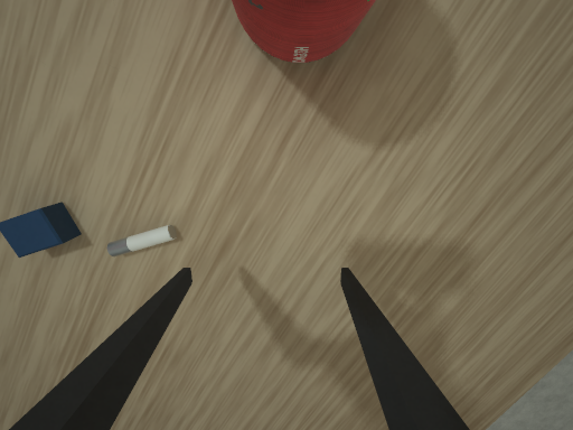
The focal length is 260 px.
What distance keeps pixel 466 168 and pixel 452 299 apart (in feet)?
0.332

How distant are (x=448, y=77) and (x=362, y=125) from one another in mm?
57

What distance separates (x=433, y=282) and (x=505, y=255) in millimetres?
54

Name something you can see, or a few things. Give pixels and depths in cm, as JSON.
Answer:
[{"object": "battery", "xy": [141, 241], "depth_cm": 16.8}, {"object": "block", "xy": [39, 230], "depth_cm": 15.6}]

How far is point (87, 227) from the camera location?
0.176 metres

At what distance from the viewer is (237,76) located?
151 millimetres

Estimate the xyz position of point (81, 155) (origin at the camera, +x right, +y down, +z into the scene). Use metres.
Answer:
(-0.130, -0.038, 0.162)

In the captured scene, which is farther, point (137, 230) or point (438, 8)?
point (137, 230)

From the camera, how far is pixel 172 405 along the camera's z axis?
224mm

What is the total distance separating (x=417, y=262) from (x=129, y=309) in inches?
8.68

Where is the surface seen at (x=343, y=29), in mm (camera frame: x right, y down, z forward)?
(24, -79, 109)

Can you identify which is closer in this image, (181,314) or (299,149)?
(299,149)

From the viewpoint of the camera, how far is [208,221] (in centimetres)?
17.6

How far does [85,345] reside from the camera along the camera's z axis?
0.204 meters

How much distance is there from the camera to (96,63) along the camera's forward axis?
147 millimetres

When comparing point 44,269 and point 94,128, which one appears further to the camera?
point 44,269

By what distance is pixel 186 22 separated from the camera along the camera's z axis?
14.2cm

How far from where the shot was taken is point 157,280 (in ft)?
0.618
